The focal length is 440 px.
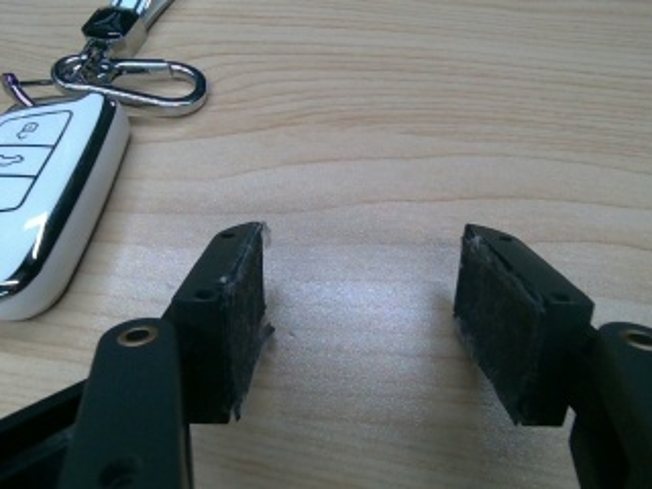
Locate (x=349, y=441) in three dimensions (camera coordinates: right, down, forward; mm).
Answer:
(5, 42, 95)

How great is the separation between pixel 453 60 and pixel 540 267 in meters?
0.11

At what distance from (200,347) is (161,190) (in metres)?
0.07

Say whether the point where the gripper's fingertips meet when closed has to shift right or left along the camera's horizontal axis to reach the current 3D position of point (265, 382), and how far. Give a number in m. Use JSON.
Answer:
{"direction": "left", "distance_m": 0.022}

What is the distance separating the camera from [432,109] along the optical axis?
5.72 inches

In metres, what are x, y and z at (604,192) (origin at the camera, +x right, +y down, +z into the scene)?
(0.082, -0.015, 0.129)

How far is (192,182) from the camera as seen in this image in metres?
0.13

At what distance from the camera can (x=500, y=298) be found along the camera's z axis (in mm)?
77

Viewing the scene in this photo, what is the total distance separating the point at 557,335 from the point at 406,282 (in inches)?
1.99

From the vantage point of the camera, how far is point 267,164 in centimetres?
13.3

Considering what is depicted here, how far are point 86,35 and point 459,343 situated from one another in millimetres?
152

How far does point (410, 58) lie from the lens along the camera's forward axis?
0.517ft

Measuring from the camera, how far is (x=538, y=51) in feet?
0.53

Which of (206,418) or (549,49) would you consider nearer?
(206,418)

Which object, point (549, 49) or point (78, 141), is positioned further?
point (549, 49)

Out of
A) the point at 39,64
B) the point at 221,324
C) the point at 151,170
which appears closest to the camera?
the point at 221,324

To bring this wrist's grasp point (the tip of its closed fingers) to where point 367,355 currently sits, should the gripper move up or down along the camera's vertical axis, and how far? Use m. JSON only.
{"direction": "down", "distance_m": 0.020}

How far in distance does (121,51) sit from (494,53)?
132 millimetres

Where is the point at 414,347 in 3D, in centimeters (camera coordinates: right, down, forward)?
(2.1, 2.5, 10.6)

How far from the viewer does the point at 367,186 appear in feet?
0.42

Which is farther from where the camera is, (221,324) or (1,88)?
(1,88)

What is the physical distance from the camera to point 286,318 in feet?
0.36

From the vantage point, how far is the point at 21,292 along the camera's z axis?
97 mm

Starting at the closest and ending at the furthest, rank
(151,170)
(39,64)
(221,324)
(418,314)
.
(221,324) → (418,314) → (151,170) → (39,64)

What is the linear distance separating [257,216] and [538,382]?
0.08m

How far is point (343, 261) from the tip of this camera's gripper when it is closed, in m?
0.006

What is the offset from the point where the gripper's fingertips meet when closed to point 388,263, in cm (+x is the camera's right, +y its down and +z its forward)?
(0.8, -0.1, 0.4)
